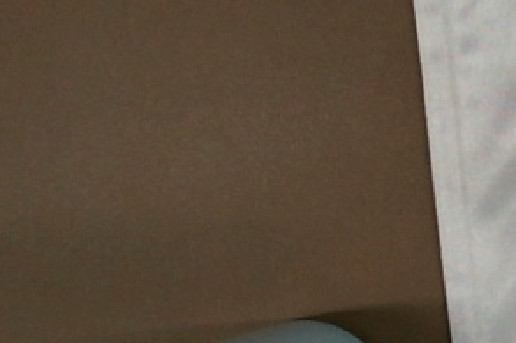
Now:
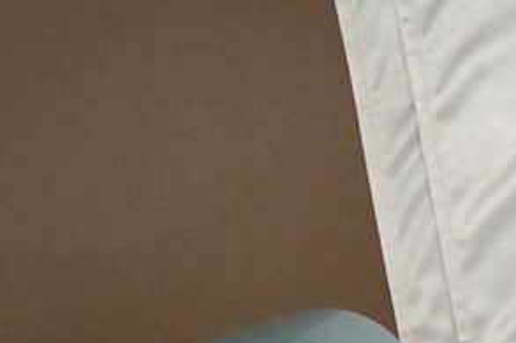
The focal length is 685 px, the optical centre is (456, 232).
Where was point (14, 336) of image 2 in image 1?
out of view
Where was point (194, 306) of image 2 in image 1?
out of view
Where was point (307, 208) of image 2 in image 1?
[296, 273]
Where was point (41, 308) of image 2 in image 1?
out of view
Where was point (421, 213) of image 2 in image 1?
out of view
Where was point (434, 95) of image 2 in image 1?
out of view
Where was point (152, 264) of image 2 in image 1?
out of view
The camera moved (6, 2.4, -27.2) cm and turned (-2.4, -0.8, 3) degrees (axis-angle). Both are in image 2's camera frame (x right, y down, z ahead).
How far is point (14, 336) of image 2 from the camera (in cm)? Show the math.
In image 1: out of view, so can't triangulate
Depth: about 53.5 cm
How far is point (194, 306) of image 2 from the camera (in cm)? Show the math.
In image 1: out of view, so can't triangulate
Depth: about 52.0 cm
